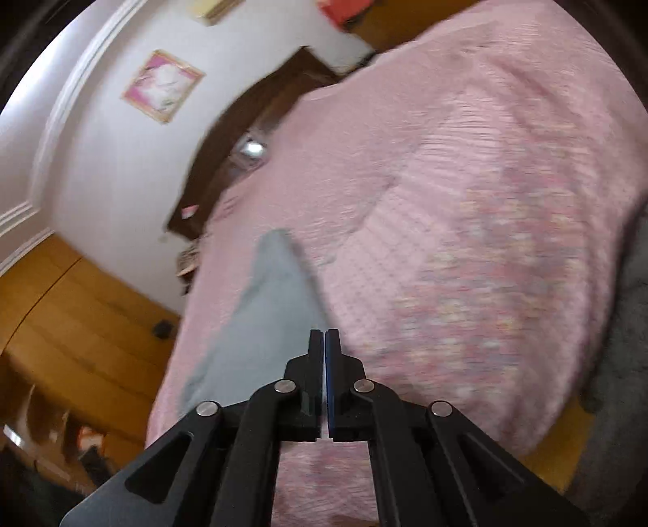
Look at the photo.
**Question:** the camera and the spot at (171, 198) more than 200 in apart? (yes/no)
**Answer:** no

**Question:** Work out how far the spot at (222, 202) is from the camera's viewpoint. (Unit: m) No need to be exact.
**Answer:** 1.91 m

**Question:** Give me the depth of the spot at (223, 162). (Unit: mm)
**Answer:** 2062 mm

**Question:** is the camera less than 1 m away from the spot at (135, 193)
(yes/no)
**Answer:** no

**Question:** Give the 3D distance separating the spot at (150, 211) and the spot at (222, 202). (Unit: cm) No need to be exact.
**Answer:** 101 cm

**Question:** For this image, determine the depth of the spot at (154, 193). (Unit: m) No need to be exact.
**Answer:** 2.03 m

